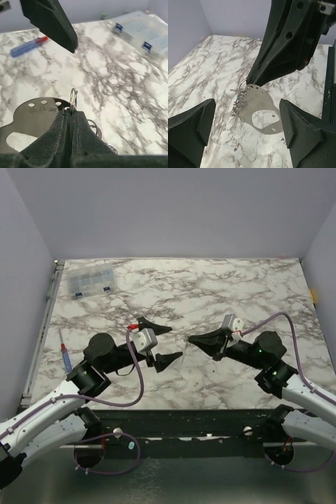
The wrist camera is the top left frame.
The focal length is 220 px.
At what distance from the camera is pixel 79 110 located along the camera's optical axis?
487mm

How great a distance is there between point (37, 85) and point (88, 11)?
41.4 cm

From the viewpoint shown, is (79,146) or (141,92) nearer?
(79,146)

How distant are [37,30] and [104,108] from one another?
363mm

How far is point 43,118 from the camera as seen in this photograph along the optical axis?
45.7 cm

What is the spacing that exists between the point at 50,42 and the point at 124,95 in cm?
28.4

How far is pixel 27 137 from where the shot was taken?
42.4 centimetres

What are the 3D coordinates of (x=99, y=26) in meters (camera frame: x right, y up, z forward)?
(0.050, 0.194, 0.754)

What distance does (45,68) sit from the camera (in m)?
0.574

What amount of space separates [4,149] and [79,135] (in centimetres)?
35.1

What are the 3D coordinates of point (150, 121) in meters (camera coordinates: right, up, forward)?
(0.145, -0.082, 0.480)

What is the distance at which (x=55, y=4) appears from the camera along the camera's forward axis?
0.550ft

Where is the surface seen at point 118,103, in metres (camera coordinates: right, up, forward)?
(0.078, -0.046, 0.508)

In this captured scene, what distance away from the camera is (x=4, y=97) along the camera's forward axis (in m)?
0.491

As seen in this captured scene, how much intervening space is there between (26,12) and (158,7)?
2.570 feet

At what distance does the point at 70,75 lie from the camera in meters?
0.564

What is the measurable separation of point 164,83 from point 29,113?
349mm

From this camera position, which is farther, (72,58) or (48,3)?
(72,58)

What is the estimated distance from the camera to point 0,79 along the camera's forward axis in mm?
532

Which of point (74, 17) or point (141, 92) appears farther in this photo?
point (74, 17)

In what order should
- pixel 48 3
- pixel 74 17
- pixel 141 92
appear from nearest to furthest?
1. pixel 48 3
2. pixel 141 92
3. pixel 74 17

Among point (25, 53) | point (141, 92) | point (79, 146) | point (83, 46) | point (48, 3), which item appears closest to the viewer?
point (79, 146)

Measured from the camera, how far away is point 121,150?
42.3 cm
